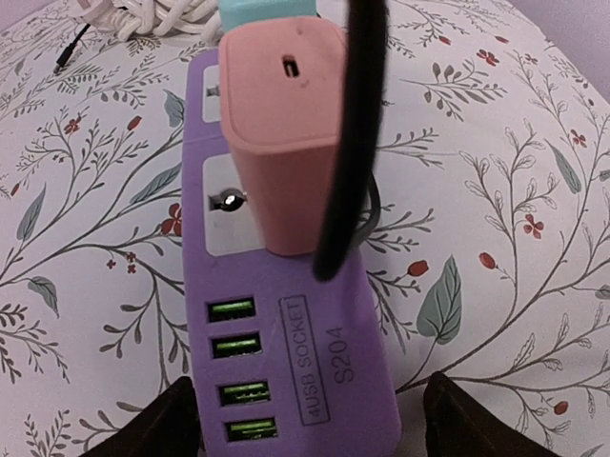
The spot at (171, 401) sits 0.08m from the camera.
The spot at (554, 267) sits 0.11m from the camera.
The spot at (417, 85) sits 0.16m from the camera.
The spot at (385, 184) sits 0.13m from the camera.
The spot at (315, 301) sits 0.08m from the camera.
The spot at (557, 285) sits 0.11m from the camera.
